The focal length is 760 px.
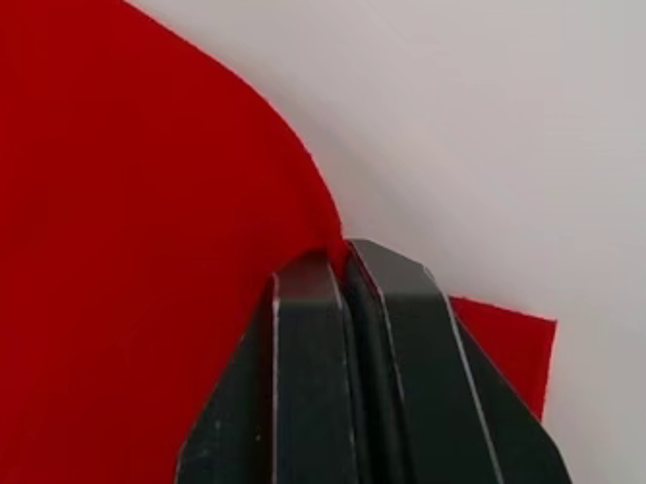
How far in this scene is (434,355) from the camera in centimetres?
6.8

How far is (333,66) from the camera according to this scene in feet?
0.399

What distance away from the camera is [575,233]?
0.110 metres

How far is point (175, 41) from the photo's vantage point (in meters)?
0.108

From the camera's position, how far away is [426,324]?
71mm

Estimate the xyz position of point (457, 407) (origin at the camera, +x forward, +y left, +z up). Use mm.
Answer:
(65, -11, -14)

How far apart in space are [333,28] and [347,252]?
5.1 cm

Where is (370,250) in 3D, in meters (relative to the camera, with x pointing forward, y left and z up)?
(0.086, -0.005, -0.001)

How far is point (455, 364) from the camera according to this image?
0.068 meters

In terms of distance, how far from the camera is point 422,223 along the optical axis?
11.4 cm

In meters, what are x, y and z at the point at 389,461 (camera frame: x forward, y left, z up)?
(0.063, -0.005, -0.018)

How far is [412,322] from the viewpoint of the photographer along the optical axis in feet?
0.233

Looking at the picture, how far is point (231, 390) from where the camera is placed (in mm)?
68
